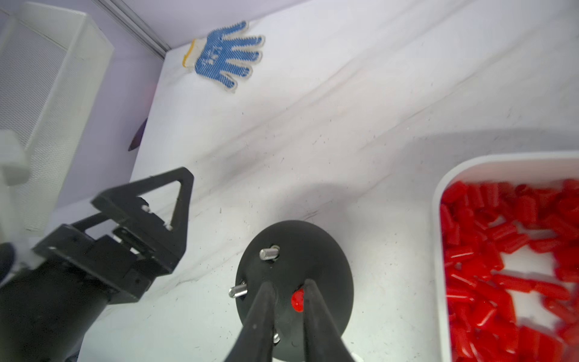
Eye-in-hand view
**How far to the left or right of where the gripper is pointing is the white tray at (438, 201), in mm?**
134 mm right

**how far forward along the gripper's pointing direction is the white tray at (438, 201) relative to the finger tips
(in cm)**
9.0 cm

